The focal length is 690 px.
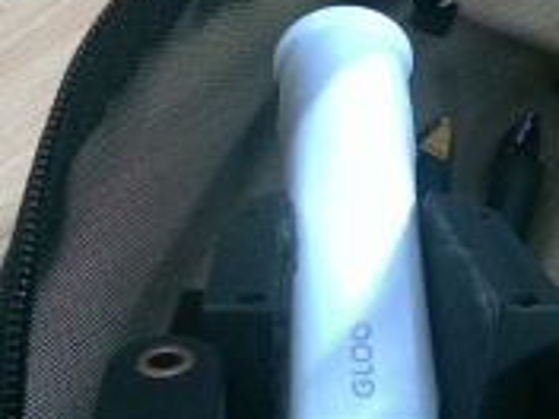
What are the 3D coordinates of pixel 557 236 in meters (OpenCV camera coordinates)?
(0.065, 0.006, 0.160)

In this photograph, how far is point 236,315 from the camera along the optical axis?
7.7cm

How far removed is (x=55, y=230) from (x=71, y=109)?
1.8cm

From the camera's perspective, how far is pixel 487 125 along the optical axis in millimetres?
175

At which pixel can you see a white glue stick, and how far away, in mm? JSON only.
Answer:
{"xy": [357, 265], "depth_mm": 96}

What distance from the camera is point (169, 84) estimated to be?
0.339 feet

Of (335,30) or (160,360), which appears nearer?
(160,360)

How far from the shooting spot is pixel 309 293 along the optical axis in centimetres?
9.6

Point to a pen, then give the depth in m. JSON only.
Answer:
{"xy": [522, 163], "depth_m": 0.162}

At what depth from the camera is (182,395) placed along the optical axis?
68 millimetres

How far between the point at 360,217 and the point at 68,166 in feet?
0.14

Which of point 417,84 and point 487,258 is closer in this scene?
point 487,258

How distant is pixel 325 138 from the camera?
110 mm

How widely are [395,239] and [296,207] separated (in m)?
0.02

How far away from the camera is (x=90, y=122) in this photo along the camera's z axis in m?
0.09

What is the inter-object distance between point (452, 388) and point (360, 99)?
5.0 cm

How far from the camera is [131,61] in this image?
0.09 meters

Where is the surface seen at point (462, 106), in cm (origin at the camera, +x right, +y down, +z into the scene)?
(4.7, -2.7, 17.8)

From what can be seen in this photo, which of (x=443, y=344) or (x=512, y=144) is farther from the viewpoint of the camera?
(x=512, y=144)
